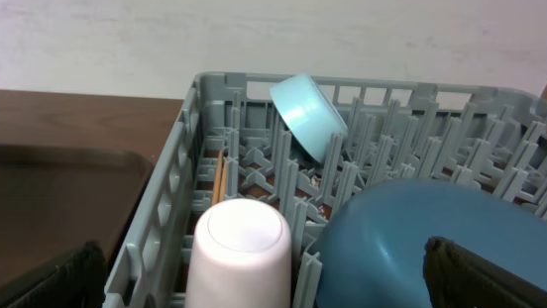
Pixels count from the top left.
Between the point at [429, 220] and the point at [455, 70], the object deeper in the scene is the point at [455, 70].
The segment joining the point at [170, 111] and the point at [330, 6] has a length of 32.5cm.
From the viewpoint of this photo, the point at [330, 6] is 53.7cm away.
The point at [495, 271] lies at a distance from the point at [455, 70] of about 62.6cm.
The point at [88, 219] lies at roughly 32.3cm from the camera.
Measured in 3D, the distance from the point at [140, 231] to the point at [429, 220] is 18.4cm.
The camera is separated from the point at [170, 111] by 55.6cm.
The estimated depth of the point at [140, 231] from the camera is 19.0cm.
